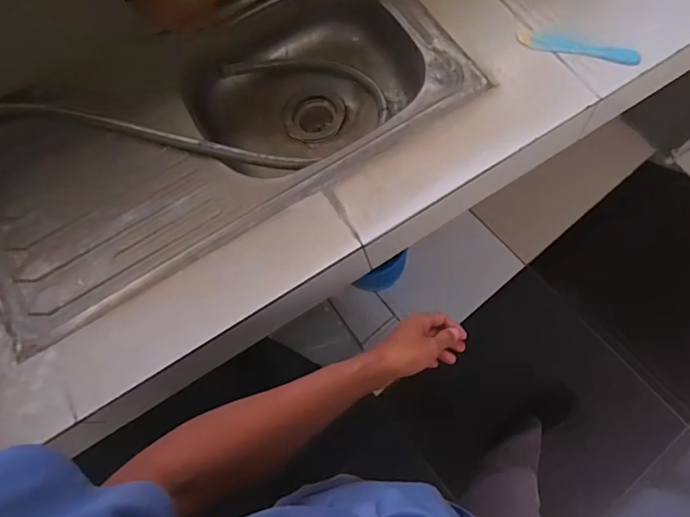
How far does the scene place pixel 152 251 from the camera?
0.682 metres

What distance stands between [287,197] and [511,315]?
1.051m

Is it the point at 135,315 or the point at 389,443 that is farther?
the point at 389,443

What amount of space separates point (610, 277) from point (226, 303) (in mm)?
1385

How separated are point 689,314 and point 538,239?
57.5 centimetres

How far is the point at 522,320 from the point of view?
4.860ft

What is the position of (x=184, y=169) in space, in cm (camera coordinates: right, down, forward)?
(-22.7, -13.0, 71.1)

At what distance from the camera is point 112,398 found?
0.637 metres

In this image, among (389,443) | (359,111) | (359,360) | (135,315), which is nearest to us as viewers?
(359,360)

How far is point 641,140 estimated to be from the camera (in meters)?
1.427

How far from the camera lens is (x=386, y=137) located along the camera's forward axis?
2.178ft

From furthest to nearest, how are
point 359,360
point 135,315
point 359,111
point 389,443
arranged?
point 389,443, point 359,111, point 135,315, point 359,360

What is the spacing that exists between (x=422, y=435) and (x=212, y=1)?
1.233 m

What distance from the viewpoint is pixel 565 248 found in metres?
1.574

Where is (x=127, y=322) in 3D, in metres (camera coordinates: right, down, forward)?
(-0.269, 0.079, 0.638)

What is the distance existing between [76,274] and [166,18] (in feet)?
1.390

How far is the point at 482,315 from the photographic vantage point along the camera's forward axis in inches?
60.06

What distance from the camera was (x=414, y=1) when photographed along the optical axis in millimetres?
737

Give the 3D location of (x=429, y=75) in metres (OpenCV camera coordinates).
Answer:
(0.129, -0.278, 0.707)

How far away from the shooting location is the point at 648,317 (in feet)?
5.079

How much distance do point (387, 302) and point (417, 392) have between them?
0.284m

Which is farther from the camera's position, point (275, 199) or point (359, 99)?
point (359, 99)
